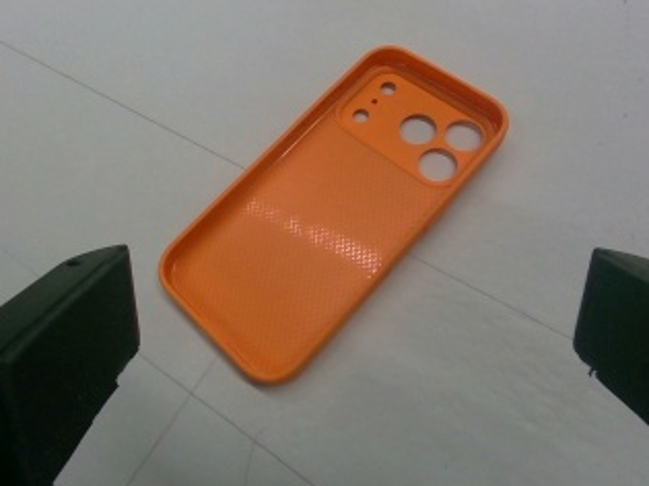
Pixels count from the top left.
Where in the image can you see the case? <336, 213>
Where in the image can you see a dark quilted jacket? No dark quilted jacket visible
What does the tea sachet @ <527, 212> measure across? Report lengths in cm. Not in this picture
